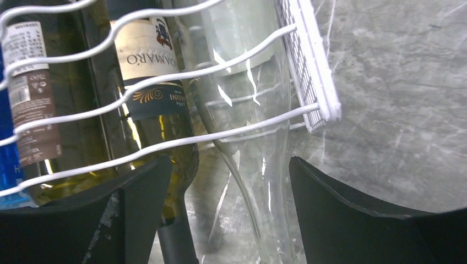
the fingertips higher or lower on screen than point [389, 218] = higher
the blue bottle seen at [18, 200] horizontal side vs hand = left
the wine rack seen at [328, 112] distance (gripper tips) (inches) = 2.9
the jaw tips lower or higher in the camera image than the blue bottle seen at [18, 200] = higher
